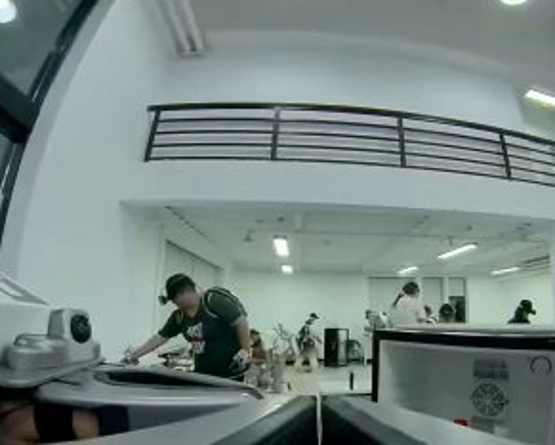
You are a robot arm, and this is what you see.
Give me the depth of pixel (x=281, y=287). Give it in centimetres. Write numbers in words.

Five hundred ninety centimetres.

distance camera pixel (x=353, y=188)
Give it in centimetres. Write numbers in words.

Two hundred ninety-two centimetres.

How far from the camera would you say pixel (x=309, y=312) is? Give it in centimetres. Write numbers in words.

Five hundred sixty-nine centimetres.

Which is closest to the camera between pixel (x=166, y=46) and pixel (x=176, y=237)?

Pixel (x=166, y=46).

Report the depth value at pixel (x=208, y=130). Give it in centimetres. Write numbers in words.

Three hundred forty-seven centimetres.

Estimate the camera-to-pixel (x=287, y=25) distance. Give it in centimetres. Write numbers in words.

Three hundred sixty-two centimetres.

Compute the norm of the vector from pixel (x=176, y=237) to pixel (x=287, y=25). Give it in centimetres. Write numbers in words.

Three hundred fifty centimetres.

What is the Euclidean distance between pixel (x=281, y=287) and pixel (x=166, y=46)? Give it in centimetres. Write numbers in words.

Four hundred sixty-seven centimetres.

